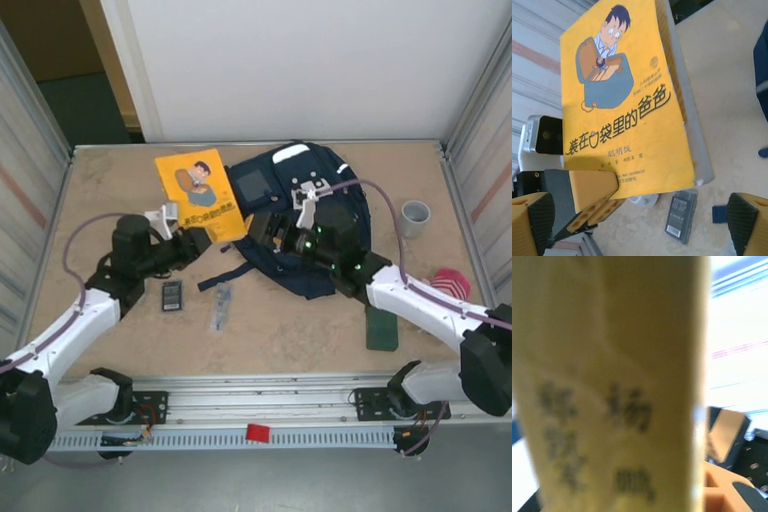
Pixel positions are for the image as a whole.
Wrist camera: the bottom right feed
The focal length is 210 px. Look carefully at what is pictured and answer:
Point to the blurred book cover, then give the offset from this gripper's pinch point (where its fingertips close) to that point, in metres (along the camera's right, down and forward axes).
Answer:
(600, 389), offset (-0.010, -0.032, -0.046)

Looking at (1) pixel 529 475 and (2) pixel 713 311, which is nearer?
(1) pixel 529 475

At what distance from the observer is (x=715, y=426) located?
0.660ft

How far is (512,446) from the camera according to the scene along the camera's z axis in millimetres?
234

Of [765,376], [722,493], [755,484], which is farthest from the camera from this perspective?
[765,376]

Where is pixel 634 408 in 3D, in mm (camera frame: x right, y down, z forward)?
(-1, 6, 48)

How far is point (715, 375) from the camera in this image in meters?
0.767

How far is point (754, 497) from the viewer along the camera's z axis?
0.189ft

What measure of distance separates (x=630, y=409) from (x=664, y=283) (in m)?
0.028

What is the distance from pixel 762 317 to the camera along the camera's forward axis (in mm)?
702

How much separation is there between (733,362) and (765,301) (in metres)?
0.225

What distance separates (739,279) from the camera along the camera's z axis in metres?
0.743

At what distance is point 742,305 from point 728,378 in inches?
10.42

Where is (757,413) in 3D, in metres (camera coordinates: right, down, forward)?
(0.393, 0.099, 0.689)

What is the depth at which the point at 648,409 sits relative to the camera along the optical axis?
0.157 feet

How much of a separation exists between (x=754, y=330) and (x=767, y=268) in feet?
0.708

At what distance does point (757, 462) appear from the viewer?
0.207 metres
